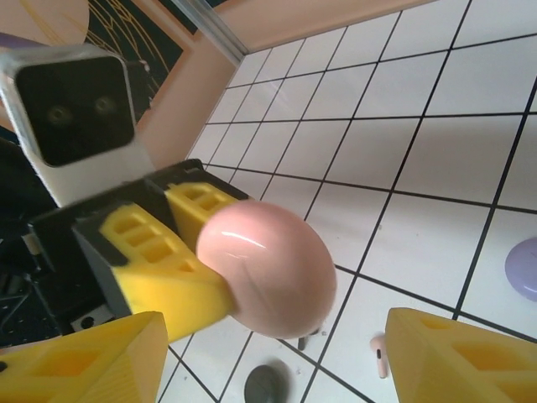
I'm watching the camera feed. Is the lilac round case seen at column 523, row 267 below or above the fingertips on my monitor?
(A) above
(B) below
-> A
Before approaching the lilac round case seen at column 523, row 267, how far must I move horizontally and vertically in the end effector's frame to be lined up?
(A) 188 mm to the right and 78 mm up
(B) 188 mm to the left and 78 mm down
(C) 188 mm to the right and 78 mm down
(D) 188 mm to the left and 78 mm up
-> C
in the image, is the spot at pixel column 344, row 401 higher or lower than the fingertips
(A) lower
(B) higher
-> A
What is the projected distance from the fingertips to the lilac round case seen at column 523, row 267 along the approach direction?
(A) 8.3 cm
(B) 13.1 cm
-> B
